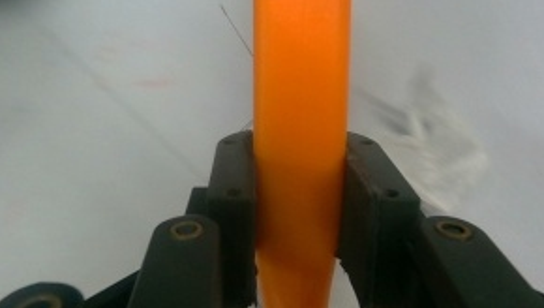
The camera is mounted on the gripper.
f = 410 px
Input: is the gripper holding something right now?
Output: yes, it is
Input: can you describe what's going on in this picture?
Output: a dark gripper is holding a smooth orange object upright between its two jaws. behind it is a pale, blurry surface with a whitish crumpled-looking patch on the right and a thin dark line near the top.
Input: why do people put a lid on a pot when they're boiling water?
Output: the lid traps heat and steam, so the water comes to a boil faster.
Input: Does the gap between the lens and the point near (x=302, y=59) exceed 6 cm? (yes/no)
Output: Yes
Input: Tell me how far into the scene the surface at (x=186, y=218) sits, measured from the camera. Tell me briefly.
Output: Depth: 7.5 cm.
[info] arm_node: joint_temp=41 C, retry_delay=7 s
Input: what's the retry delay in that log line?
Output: the retry delay is 7 s.
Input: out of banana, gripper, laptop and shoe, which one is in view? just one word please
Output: gripper
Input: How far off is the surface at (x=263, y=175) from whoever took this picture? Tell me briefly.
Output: Looks like 9.4 cm.
